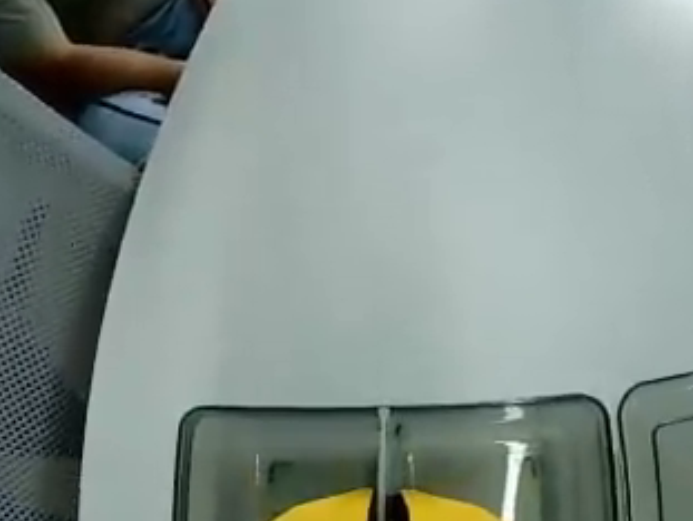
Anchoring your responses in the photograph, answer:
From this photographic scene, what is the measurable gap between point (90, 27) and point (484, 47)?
2.454 ft

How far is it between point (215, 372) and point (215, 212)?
0.262 ft

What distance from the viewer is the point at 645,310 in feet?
0.518

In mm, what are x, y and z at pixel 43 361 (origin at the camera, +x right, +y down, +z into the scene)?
(-151, 48, 195)

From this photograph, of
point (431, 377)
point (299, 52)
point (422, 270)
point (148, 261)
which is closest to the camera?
point (431, 377)

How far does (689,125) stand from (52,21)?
82.1 cm

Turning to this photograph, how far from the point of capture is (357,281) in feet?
0.612

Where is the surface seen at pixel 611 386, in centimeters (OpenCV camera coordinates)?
(9.6, 4.5, 14.7)

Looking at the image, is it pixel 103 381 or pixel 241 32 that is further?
pixel 241 32

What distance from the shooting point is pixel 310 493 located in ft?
0.469

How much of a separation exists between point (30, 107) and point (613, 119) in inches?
11.99

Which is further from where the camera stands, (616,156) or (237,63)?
(237,63)

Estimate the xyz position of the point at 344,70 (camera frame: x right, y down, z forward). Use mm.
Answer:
(-2, -110, 256)

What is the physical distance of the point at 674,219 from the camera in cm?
17.4

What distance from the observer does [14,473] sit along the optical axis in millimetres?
166

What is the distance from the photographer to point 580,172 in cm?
19.5

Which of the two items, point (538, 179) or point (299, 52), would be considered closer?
point (538, 179)

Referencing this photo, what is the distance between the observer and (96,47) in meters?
0.649

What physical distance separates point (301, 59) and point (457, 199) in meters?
0.143

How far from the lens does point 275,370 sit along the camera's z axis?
174 mm

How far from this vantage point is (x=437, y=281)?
180mm

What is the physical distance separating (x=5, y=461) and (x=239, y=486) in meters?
0.128

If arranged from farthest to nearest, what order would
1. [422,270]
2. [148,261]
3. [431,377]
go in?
[148,261] > [422,270] > [431,377]
